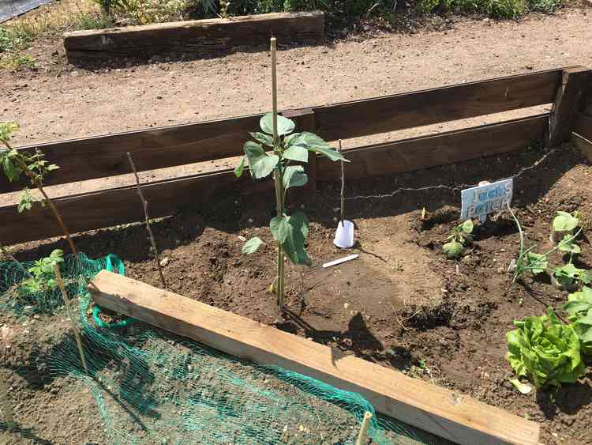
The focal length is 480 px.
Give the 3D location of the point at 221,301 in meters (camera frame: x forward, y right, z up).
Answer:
(2.74, -0.43, -0.45)

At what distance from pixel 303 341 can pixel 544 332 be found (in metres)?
1.17

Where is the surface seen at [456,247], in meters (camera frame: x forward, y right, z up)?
(2.99, 1.00, -0.16)

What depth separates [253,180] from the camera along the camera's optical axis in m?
3.17

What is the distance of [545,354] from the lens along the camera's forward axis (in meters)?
2.20

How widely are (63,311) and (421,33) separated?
18.6 ft

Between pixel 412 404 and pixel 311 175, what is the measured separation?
1.65 metres

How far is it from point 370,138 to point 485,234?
59.2 inches

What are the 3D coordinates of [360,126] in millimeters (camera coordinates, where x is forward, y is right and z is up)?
(3256, 438, 651)

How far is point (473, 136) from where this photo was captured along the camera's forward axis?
349cm

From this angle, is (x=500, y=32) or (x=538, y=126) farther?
(x=500, y=32)

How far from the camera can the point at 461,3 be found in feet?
22.5

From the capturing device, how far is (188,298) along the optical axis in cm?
249

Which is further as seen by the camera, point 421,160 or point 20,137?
point 20,137

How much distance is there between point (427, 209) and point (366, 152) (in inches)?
22.9

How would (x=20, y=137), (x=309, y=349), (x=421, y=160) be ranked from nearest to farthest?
(x=309, y=349), (x=421, y=160), (x=20, y=137)

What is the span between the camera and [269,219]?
3.20 meters

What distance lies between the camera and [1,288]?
274 cm

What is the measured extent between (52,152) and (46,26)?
478cm

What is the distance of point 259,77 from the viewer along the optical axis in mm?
5414

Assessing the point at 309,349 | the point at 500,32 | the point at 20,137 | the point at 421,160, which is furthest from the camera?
the point at 500,32

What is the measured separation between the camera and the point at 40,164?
2486 millimetres

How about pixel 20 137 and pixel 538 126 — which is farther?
pixel 20 137
